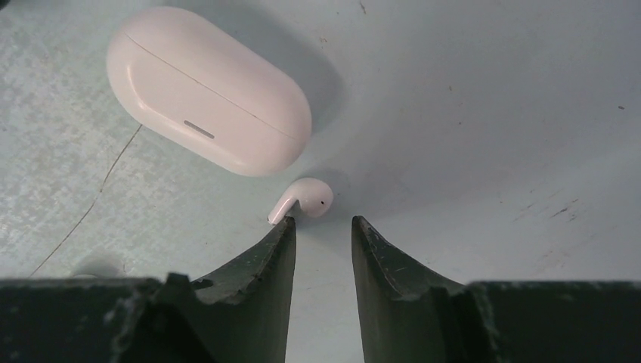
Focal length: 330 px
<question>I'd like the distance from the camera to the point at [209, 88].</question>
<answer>approximately 3.8 in</answer>
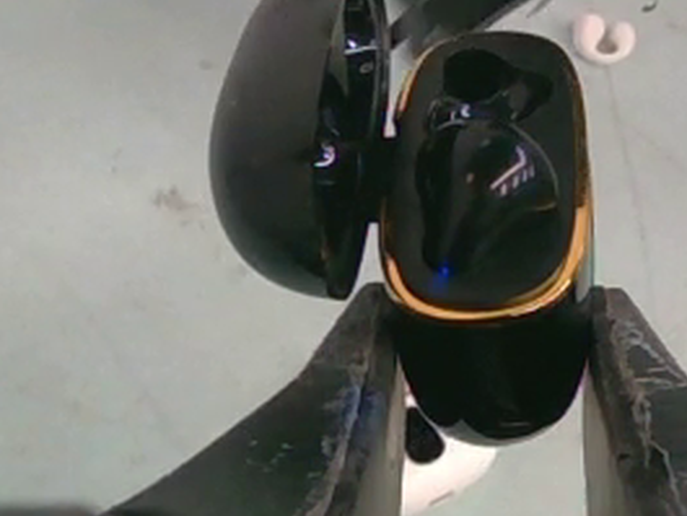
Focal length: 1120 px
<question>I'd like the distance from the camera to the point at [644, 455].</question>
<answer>approximately 3.5 in</answer>
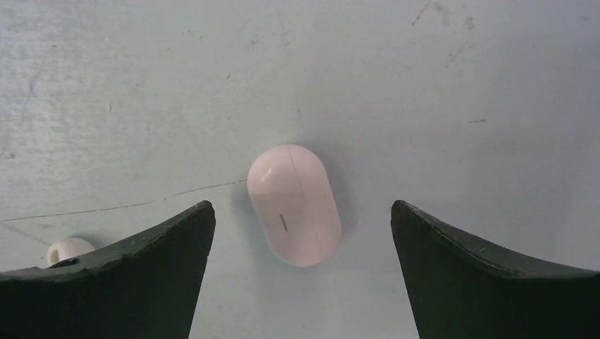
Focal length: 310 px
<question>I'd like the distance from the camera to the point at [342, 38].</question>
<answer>approximately 5.8 in</answer>
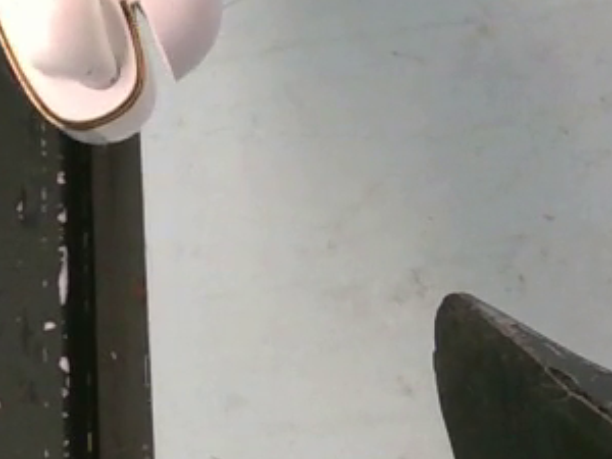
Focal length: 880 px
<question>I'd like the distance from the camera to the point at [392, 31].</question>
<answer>approximately 14.7 in</answer>
